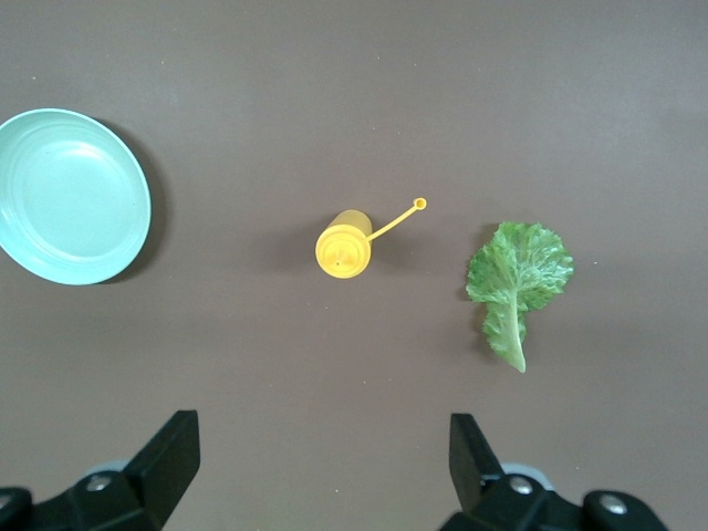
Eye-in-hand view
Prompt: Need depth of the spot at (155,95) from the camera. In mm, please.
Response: 478 mm

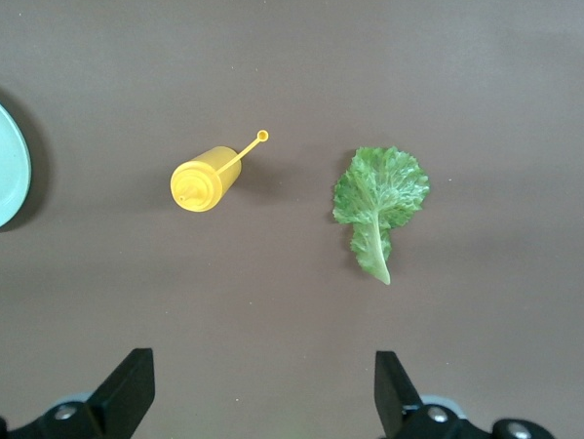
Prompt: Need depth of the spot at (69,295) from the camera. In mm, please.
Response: 529 mm

